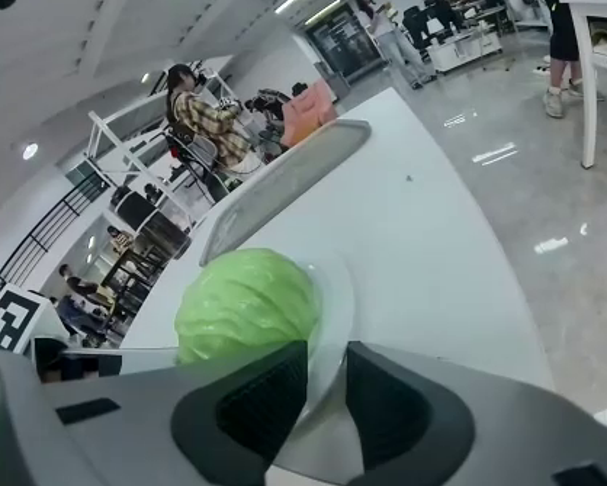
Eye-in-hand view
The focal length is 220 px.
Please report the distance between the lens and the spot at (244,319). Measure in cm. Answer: 10.7 cm.
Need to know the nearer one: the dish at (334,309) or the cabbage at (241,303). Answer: The cabbage is closer.
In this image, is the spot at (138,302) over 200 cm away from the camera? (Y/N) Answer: Y.
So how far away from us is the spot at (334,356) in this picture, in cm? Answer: 11.2 cm.
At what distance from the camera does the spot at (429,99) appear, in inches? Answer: The spot at (429,99) sits about 78.1 in away.
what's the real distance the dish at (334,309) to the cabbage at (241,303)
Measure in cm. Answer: Best guess: 5.6 cm.
